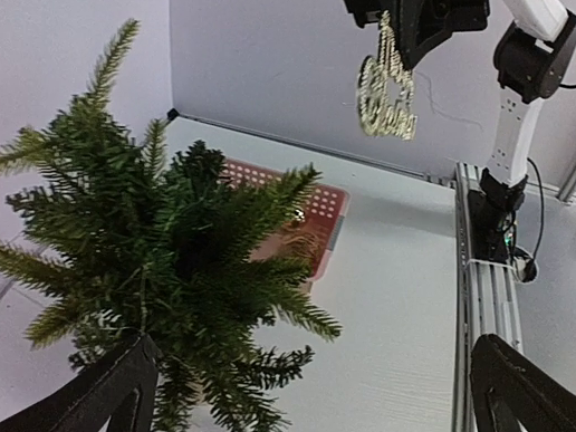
> What's the planar correction from the current tool axis to the star topper at (377, 74), in inches? Use a full sentence.
Aiming the tool tip at the star topper at (377, 74) without moving forward requires 1.1 in to the right and 2.1 in up.
> gripper pushed 2.5 in where it points... still short of the star topper at (377, 74)? True or false?
True
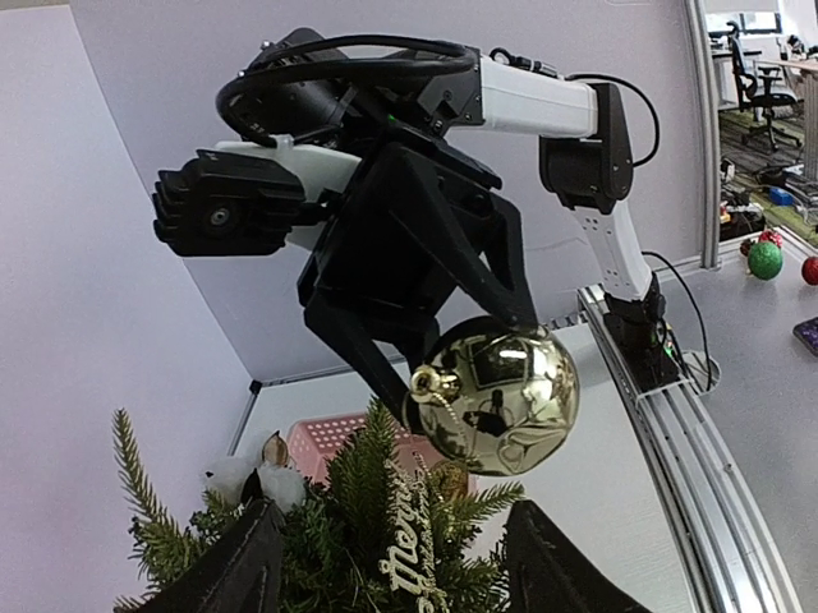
> What's the planar correction from the current tool axis to the gold bauble at (495, 395), in inches? Use a full sentence.
Aiming the tool tip at the gold bauble at (495, 395) without moving forward requires 1.1 in to the right and 0.4 in up.
> gripper pushed 0.8 in where it points... still short of the gold bauble at (495, 395)? True or false?
True
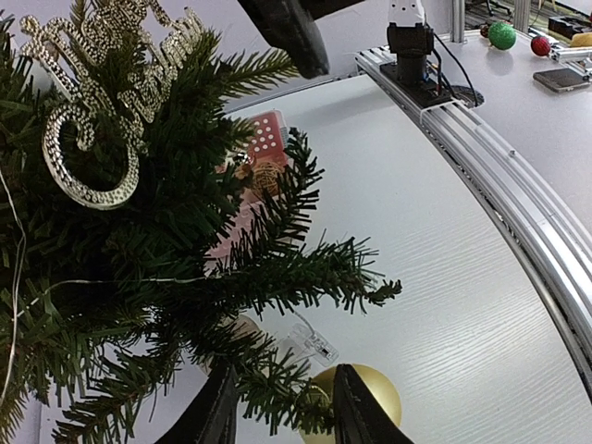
> What's the planar correction from the current tool axis to the tree at (116, 279), in inches? Use a full sentence.
Aiming the tool tip at the tree at (116, 279) without moving forward requires 2.2 in to the left and 1.1 in up.
> gripper pushed 0.6 in where it points... still short of the glittery silver script ornament at (99, 36)? True or false?
True
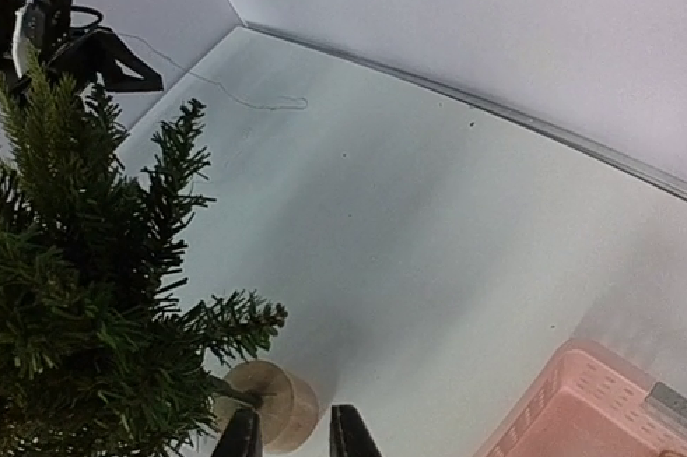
> What's the planar correction from the current tool axis to the pink basket at (578, 442), in inches? Use a full sentence.
Aiming the tool tip at the pink basket at (578, 442) without moving forward requires 7.9 in to the right and 7.8 in down.
> gripper pushed 8 in where it points... still short of the pink basket at (578, 442)? True or false?
False
